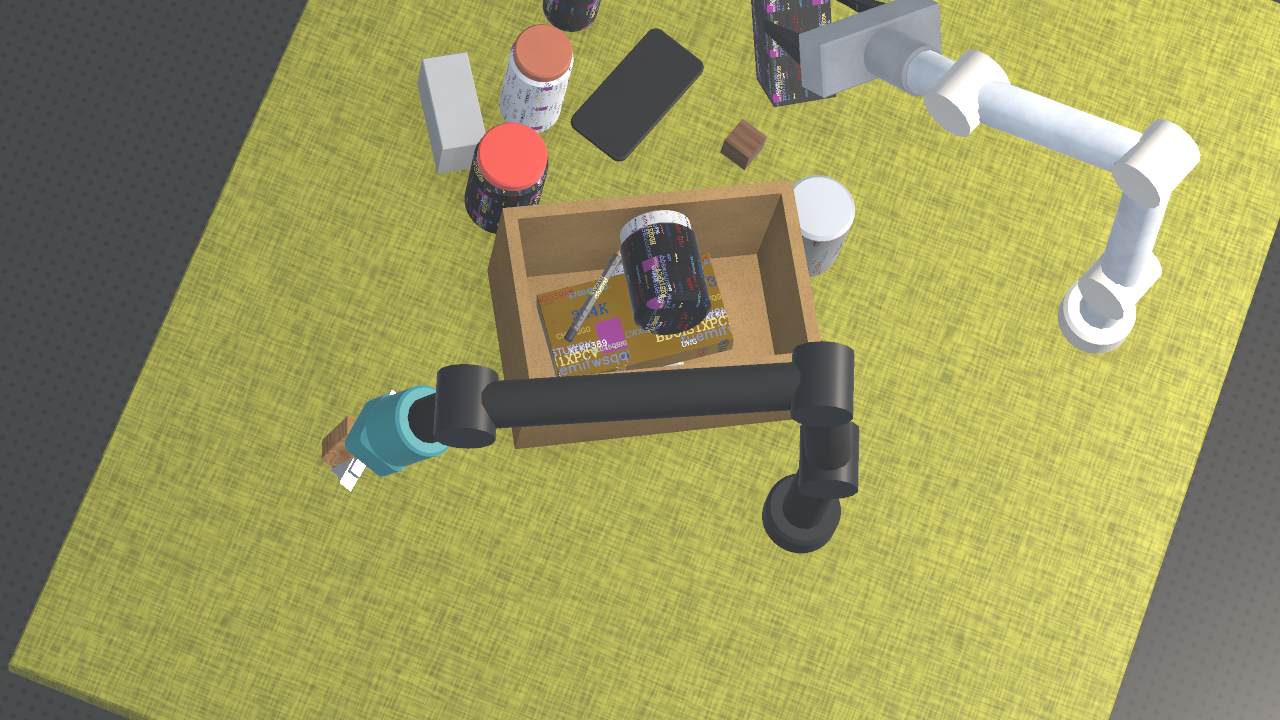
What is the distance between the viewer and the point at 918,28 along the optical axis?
4.37 meters

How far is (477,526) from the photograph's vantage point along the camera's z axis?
434.7 centimetres

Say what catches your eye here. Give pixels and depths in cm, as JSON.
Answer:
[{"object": "jar", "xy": [505, 173], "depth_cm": 434.7}]

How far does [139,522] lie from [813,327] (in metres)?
0.71

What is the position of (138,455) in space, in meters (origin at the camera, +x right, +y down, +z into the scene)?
(-0.511, 0.097, 4.328)

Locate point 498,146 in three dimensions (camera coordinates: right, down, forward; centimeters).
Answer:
(-14.5, -21.9, 435.6)

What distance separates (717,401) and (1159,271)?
612 mm

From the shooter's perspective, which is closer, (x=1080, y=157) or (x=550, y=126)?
(x=1080, y=157)

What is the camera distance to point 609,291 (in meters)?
4.34

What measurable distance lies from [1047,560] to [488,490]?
1.923 feet

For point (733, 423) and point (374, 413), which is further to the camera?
point (733, 423)

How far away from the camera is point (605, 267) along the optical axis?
4.46 m

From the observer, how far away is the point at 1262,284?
5.26 m

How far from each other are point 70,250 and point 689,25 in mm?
919

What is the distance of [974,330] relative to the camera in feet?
14.74

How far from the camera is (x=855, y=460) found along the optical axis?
165.46 inches

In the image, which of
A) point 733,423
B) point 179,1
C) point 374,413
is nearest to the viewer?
point 374,413

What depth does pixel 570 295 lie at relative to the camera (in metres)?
4.34
